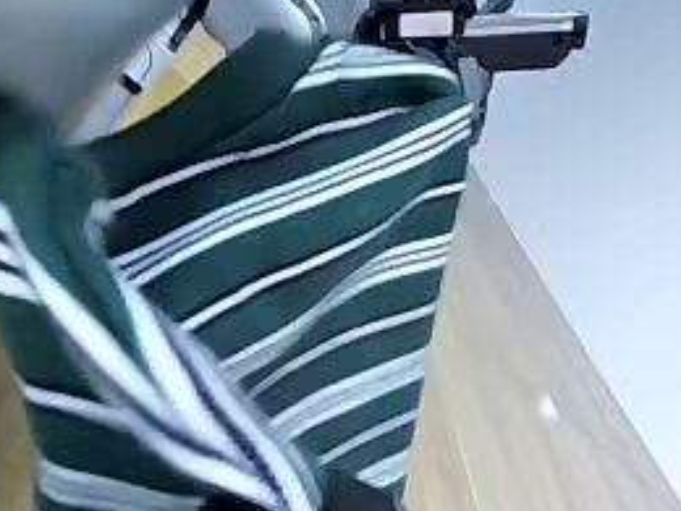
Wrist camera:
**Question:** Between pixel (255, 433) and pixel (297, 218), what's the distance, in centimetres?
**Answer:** Approximately 7.1 centimetres

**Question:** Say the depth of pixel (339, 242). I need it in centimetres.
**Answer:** Approximately 15.2 centimetres

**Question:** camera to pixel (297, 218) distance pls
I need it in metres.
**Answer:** Approximately 0.150 metres

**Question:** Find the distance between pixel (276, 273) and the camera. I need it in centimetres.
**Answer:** Approximately 14.7 centimetres

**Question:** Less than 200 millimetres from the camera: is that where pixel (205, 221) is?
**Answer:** Yes

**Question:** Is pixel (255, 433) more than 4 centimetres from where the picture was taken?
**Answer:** Yes

